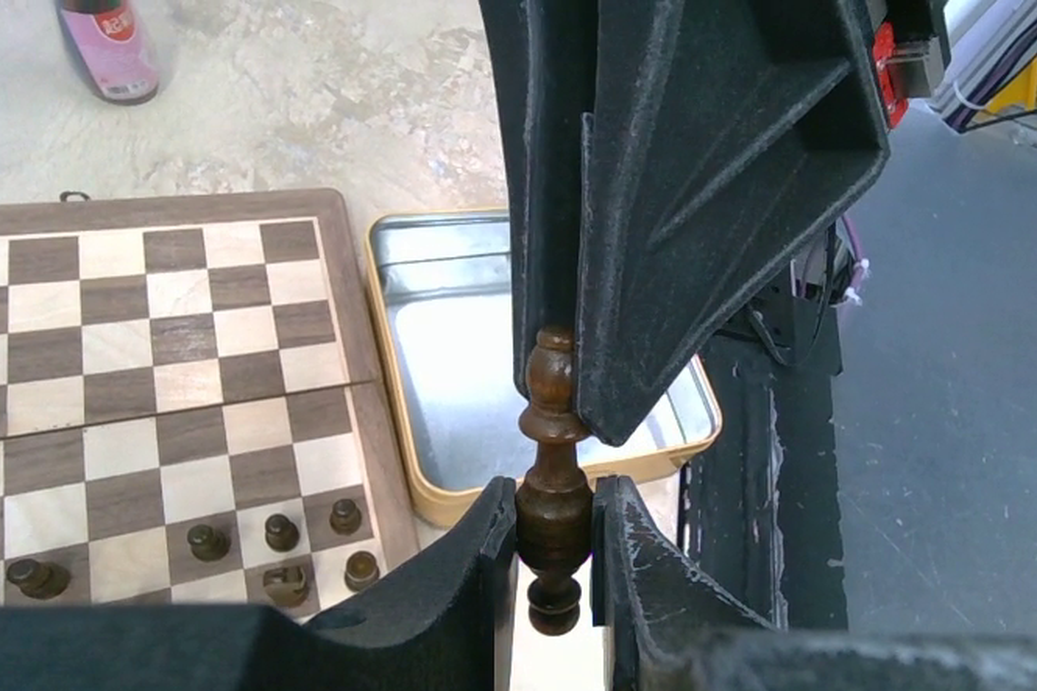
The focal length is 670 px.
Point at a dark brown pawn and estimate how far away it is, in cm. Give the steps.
Location: (41, 577)
Opposite edges: (7, 574), (67, 584)
Size in pixels = √((67 − 7)² + (584 − 574)²) = 61 px
Actual size ≈ 2.5 cm
Distance from the camera = focal length × actual size / size in pixels = 670 × 2.5 / 61 = 27.5 cm
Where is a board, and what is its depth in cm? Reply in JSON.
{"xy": [159, 396], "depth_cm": 34.3}
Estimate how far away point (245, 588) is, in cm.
31.7
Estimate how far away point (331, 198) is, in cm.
43.0
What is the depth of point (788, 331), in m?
0.512
